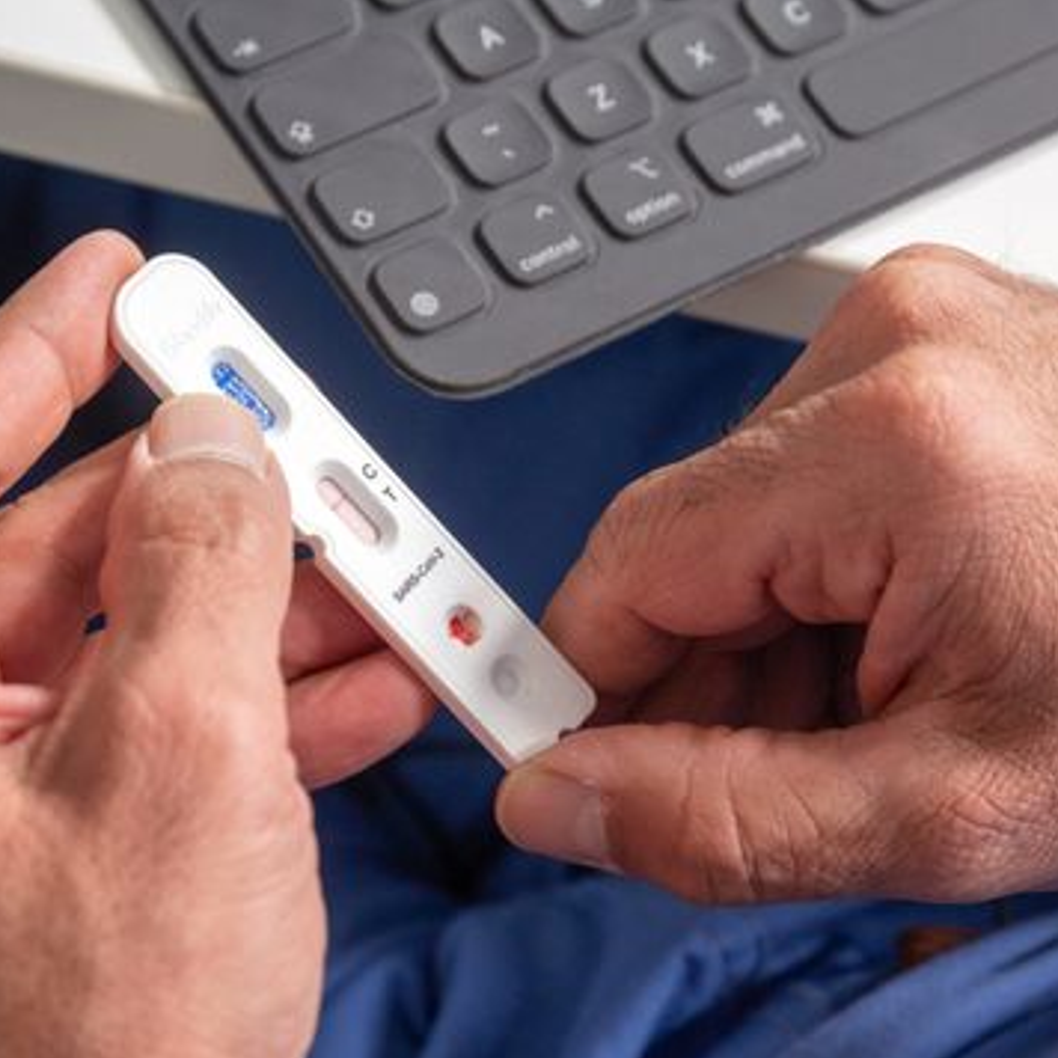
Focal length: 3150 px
Let me know the length of the keyboard key at <346, 96>. Report lengths in m. Roughly is fine.
Answer: 0.02 meters.
Compute the real length of the white plastic casing.
1. 0.08 meters
2. 0.12 meters
Answer: 1
Determine the distance from the white plastic casing at <352, 560> to the keyboard key at <346, 96>.
1. 0.03 meters
2. 0.06 meters
Answer: 2
how far away is the white plastic casing from the camera in this shot
1. 0.69 meters
2. 0.39 meters
Answer: 2
